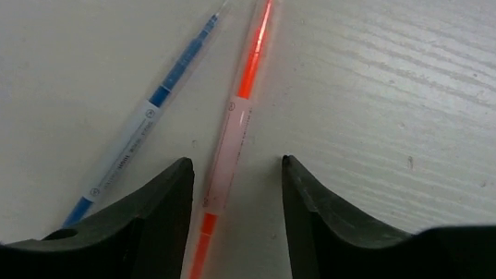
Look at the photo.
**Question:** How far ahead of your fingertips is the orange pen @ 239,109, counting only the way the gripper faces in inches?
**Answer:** 0.8 in.

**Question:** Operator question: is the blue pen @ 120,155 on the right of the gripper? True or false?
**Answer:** False.

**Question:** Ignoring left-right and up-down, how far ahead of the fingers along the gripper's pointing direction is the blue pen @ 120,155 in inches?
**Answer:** 0.3 in.

